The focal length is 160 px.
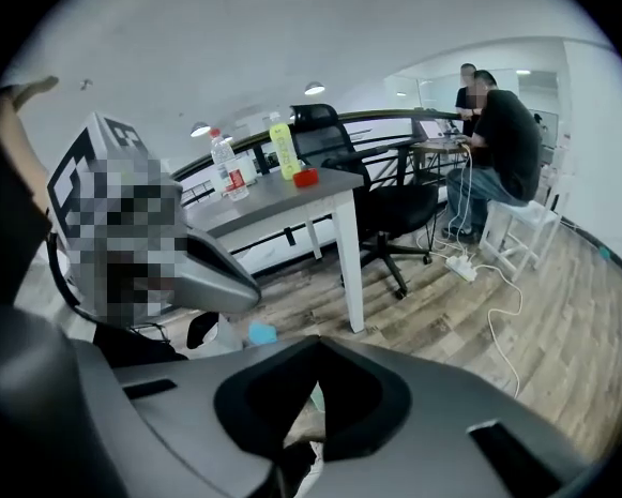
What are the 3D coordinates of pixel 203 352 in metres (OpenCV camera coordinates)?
(-0.522, 0.495, 0.620)

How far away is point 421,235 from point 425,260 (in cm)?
34.5

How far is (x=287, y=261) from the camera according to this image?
132.0 cm

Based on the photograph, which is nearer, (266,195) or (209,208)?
(266,195)

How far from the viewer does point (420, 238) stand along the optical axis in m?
1.162

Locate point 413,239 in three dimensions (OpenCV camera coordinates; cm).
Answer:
(83.6, -8.4, 118.0)

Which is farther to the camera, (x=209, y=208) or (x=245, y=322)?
(x=245, y=322)

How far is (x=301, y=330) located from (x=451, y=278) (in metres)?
0.956

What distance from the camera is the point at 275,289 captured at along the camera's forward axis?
3.826ft

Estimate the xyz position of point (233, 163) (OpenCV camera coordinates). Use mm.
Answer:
(-224, -249, 419)

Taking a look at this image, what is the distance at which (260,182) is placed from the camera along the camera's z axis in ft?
2.144

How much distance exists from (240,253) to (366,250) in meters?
1.169

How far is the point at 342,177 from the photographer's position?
0.360m

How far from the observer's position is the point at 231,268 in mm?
136

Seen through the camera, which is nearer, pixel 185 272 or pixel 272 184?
pixel 185 272

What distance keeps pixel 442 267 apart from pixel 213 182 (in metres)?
1.388

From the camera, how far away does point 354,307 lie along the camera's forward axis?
2.031ft

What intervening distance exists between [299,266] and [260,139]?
956 millimetres

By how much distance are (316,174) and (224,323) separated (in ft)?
2.777

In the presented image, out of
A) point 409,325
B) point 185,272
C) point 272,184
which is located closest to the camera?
point 185,272

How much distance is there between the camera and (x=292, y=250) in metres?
1.358

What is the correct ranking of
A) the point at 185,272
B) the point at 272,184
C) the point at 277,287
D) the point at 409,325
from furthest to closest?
the point at 277,287 > the point at 409,325 > the point at 272,184 > the point at 185,272

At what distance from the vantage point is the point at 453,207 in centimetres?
91.1
